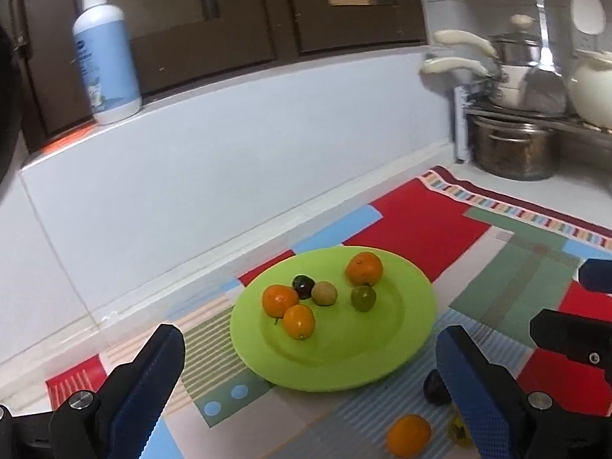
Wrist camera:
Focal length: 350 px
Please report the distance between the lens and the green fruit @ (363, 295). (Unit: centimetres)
35.9 centimetres.

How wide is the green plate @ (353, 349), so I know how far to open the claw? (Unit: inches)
8.4 inches.

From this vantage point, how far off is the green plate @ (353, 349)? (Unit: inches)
12.8 inches.

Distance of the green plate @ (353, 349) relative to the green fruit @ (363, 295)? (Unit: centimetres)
6.0 centimetres.

